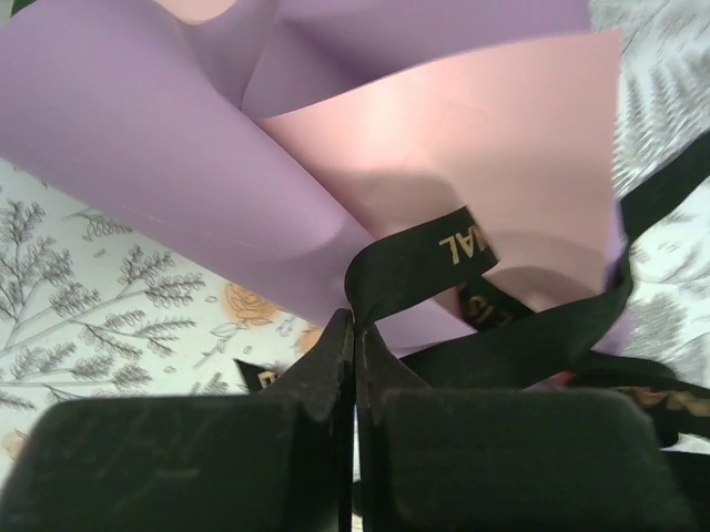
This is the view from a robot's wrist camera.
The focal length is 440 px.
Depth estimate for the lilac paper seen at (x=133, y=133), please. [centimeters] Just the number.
12.0
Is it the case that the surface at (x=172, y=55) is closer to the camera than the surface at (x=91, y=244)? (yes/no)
yes
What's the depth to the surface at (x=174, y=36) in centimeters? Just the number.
13.0
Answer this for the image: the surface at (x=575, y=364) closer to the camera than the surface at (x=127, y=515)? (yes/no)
no
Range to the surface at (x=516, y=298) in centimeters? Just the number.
18.0
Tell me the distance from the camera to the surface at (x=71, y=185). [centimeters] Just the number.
13.2
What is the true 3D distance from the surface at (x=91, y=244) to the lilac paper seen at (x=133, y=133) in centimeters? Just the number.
8.9
